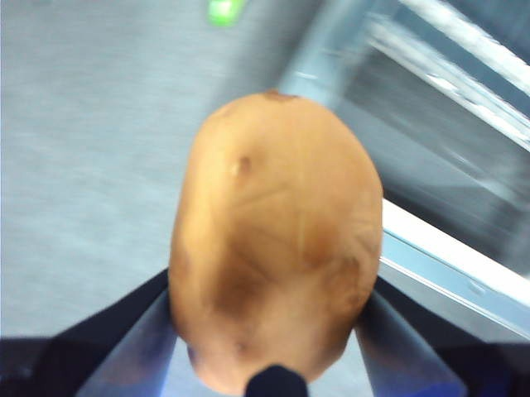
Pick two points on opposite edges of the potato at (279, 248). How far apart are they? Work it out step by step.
Physical size ≈ 5.5 cm
Endpoints: (174, 227), (377, 269)
Size in the image = √((377 - 174)² + (269 - 227)²) = 207 px
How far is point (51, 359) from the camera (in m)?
0.076
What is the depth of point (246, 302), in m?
0.089
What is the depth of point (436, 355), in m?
0.089
